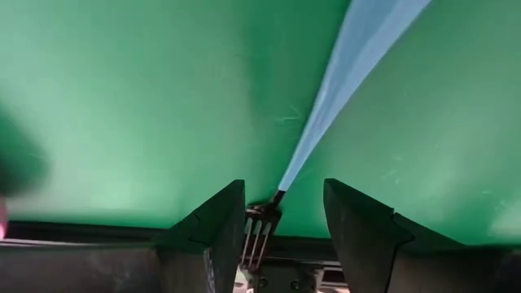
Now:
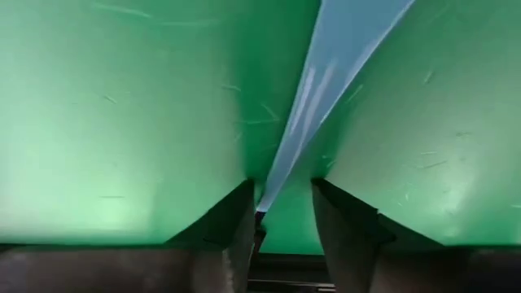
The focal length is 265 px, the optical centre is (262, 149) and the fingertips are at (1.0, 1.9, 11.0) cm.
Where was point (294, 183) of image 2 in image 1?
[309, 168]
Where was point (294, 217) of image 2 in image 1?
[306, 201]
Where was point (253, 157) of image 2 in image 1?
[275, 148]
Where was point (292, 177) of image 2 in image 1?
[308, 163]
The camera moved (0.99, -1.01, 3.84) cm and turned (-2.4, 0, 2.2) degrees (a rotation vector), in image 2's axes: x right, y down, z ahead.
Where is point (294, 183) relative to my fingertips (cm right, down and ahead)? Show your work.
Match in image 1: (309, 168)
Lens distortion: small
Corrected for the turn = (309, 168) rotated by (2.4, 0, -2.2) degrees = (309, 155)
Parallax in y = 155 - 183 = -28 px
Pixels from centre = 155 - 149 = 6 px
Depth = (focal length * move down - pixels from centre * move ahead) / parallax = (265 * (-1.01) - 6 * 3.84) / (-28) = (-267.65 - 23.04) / (-28) = -290.69 / (-28) = 10.4 cm
Right of the camera = (x - centre x) * depth / focal length = (294 - 262) * 10.4 / 265 = 1.3 cm
Down from the camera = (y - centre y) * depth / focal length = (183 - 149) * 10.4 / 265 = 1.3 cm
Offset = (right, down, depth) - fingertips = (1.3, 1.3, 10.4) - (1.0, 1.9, 11.0) = (0.3, -0.6, -0.6) cm
Between the fingers? yes
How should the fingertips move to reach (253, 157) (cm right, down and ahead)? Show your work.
Match in image 1: (275, 148)
Lens distortion: small
Corrected for the turn = (275, 148) rotated by (2.4, 0, -2.2) degrees = (275, 136)
Parallax in x = 275 - 253 = 22 px
Pixels from centre = 275 - 262 = 13 px
Depth = (focal length * move right - pixels from centre * move ahead) / parallax = (265 * 0.99 - 13 * 3.84) / 22 = (262.35 - 49.92) / 22 = 212.43 / 22 = 9.7 cm
Right of the camera = (x - centre x) * depth / focal length = (253 - 262) * 9.7 / 265 = -0.3 cm
Down from the camera = (y - centre y) * depth / focal length = (157 - 149) * 9.7 / 265 = 0.3 cm
Offset = (right, down, depth) - fingertips = (-0.3, 0.3, 9.7) - (1.0, 1.9, 11.0) = (-1.3, -1.6, -1.3) cm
Between the fingers? no
